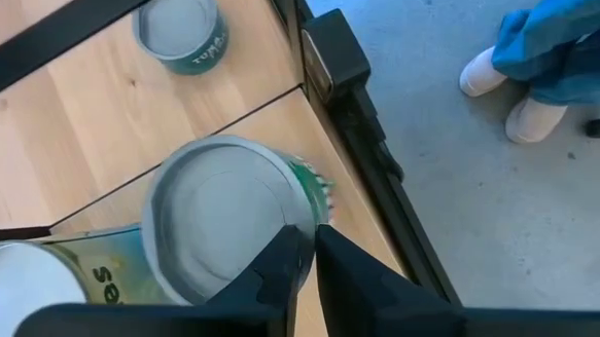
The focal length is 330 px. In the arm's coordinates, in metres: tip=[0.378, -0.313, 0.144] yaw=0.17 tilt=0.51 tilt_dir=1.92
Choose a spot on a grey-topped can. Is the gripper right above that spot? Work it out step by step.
Grey-topped can: pixel (224, 214)
Where the gripper would land: (307, 235)
Offset right in the image ≈ -0.028 m
Offset up in the image ≈ 0.009 m
Image right, in the arm's axes = (cos(yaw), sin(yaw)) = (cos(0.17), sin(0.17)) = (0.986, 0.169)
Image up, in the arm's axes = (-sin(yaw), cos(yaw)) = (-0.169, 0.986)
Move = offset right × image right + offset up × image up = -0.028 × (0.986, 0.169) + 0.009 × (-0.169, 0.986) = (-0.029, 0.004) m
Goal = tip + move = (0.378, -0.313) + (-0.029, 0.004) = (0.349, -0.309) m
Length of the move = √((-0.029)² + 0.004²) = 0.029 m
Lined up (within 0.02 m)? 0.029 ≥ 0.02, so no
